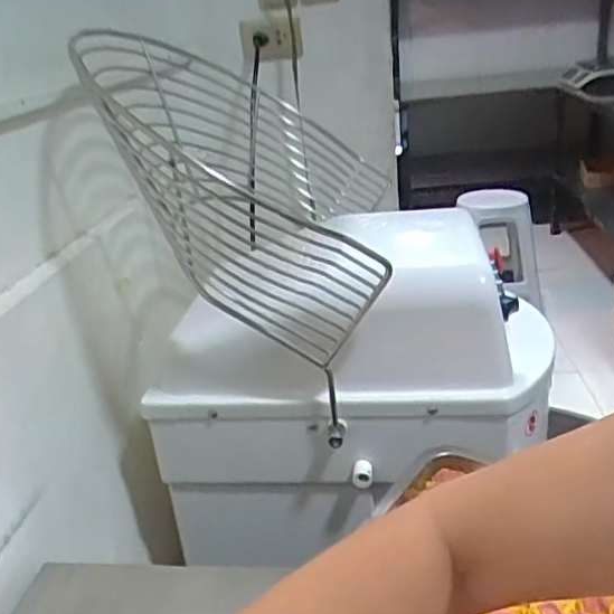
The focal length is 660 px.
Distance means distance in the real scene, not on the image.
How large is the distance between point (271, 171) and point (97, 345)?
1.310ft

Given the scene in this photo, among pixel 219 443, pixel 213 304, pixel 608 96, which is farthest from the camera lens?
pixel 608 96

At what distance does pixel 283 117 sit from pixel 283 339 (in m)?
0.475

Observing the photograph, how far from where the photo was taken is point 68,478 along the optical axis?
2.529ft

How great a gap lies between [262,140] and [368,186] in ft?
0.636

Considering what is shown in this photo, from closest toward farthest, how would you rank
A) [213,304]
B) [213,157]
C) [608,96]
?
1. [213,304]
2. [213,157]
3. [608,96]

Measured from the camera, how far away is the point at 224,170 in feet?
3.463

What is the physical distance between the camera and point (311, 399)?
0.779 metres

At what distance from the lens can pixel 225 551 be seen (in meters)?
0.920

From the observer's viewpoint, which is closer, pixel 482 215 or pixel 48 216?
pixel 48 216

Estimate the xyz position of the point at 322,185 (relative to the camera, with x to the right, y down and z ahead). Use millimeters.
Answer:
(25, -198, 1064)

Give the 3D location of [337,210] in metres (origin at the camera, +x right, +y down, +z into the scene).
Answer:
(0.050, -0.159, 1.088)

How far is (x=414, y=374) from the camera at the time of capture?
0.767m

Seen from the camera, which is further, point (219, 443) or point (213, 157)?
point (213, 157)

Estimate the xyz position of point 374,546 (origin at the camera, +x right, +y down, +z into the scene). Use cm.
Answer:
(3.4, 12.0, 32.8)

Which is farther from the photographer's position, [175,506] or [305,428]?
[175,506]

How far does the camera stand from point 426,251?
1.082m

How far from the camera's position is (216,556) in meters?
0.924

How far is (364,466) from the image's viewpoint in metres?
0.793

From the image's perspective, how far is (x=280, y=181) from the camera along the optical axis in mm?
1082

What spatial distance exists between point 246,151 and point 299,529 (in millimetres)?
591

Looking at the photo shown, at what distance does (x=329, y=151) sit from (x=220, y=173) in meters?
0.179

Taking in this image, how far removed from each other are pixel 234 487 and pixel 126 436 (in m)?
0.180
